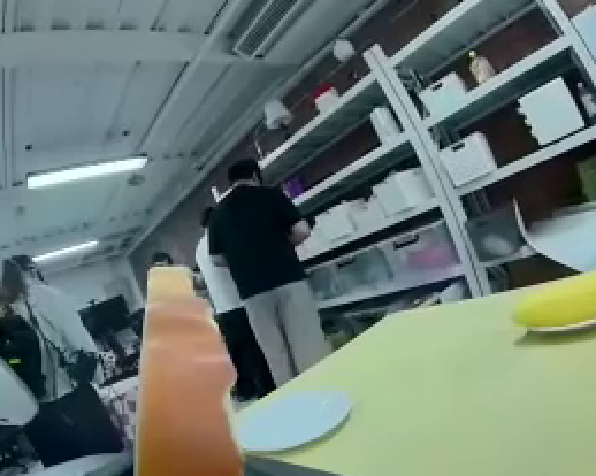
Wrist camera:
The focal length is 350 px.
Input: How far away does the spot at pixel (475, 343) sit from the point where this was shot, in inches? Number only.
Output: 19.9
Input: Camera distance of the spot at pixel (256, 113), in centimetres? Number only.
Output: 382.9
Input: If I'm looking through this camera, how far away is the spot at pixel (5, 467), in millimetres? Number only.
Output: 2113
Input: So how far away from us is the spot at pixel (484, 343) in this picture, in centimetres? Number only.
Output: 49.3
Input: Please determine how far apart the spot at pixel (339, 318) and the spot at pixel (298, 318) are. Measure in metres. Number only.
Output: 0.930
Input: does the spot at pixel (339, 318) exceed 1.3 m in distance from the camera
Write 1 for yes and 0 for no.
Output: 1
